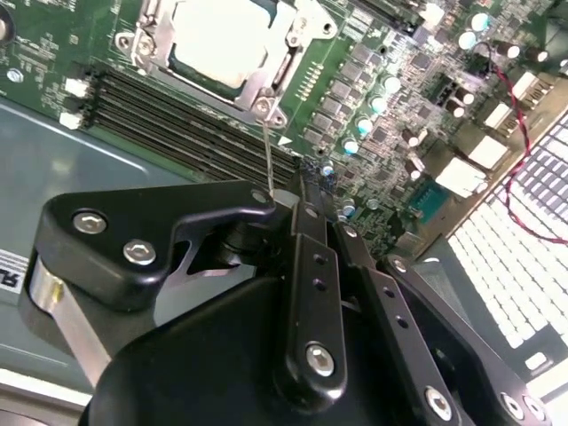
Input: depth from camera for the thin locking lever located at (267, 151)
Measure in mm.
Output: 214
Input: Taking the point at (530, 156) as the reference, how far behind it is the point at (450, 193) in depth? Measure in mm.
Output: 42
Input: i need the depth for the cpu cover located at (282, 53)
Measure in mm.
Output: 184
Input: The point at (515, 391) — depth? Measure in mm.
Output: 82
Input: depth from camera for the point at (256, 149)
Measure in mm.
Output: 218
Input: Range to the point at (172, 201)? Measure in mm.
Output: 90
Input: Depth-wise, which is further back, the point at (66, 27) or the point at (315, 301)?
Output: point at (66, 27)
